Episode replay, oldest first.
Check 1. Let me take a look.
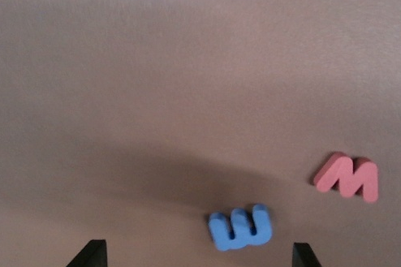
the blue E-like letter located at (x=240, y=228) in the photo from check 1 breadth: 2.6cm
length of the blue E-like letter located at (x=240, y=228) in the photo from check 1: 3.8cm
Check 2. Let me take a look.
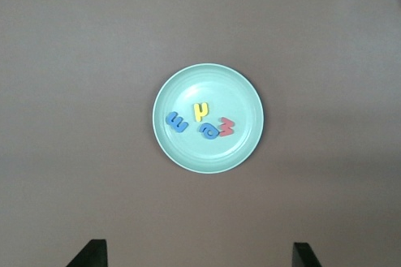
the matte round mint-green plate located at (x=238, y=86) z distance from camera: 57.2cm
